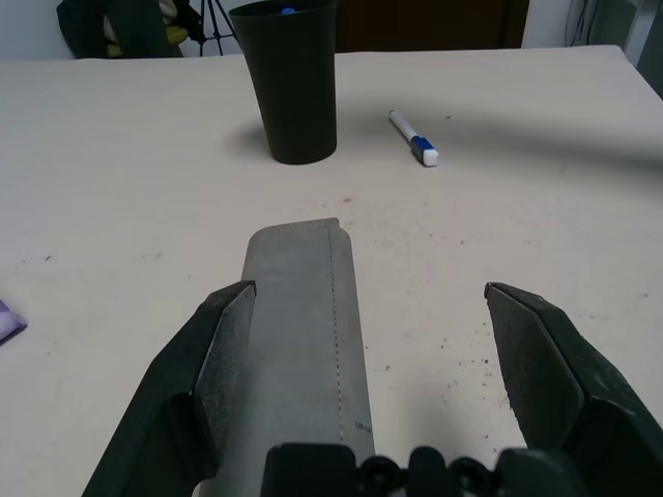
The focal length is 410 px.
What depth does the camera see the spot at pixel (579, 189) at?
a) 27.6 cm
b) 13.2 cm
a)
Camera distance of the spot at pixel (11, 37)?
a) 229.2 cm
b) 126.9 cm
b)
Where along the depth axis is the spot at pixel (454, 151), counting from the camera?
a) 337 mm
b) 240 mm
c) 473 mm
a)
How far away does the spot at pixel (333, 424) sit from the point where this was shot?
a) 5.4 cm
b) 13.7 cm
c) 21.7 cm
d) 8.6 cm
b)
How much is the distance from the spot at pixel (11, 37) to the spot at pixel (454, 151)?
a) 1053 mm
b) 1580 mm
b)
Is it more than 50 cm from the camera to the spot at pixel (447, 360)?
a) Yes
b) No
b)
